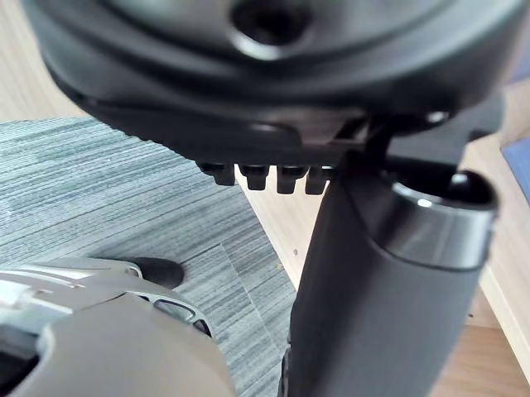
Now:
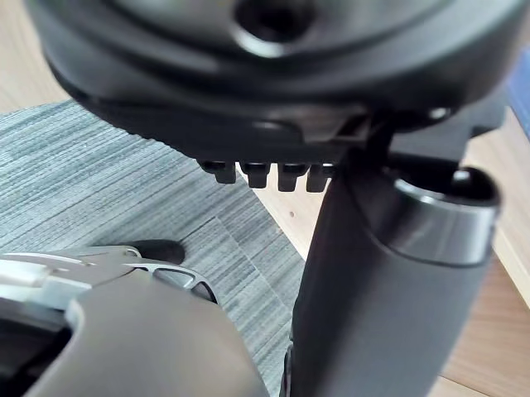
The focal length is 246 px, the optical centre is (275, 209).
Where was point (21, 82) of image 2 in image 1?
hidden
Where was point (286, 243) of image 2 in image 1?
[286, 280]
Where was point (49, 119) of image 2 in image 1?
[80, 130]
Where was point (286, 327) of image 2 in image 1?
[274, 371]
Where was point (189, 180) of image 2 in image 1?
[201, 205]
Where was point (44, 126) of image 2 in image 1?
[74, 136]
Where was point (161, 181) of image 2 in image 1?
[173, 202]
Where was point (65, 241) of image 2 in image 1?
[69, 247]
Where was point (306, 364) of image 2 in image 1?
on the gripper
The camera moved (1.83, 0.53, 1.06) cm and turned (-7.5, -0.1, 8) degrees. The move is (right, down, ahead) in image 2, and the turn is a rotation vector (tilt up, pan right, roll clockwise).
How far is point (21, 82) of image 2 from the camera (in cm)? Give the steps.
In image 1: hidden, so can't triangulate
Depth ≈ 39.2 cm
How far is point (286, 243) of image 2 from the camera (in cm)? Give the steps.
In image 1: (286, 280)
Lens distortion: small
With the camera's turn undone = (286, 280) rotated by (7.5, 0.1, -8) degrees = (293, 244)
Parallax in x = 293 - 286 = 7 px, too small to triangulate
Depth ≈ 64.6 cm
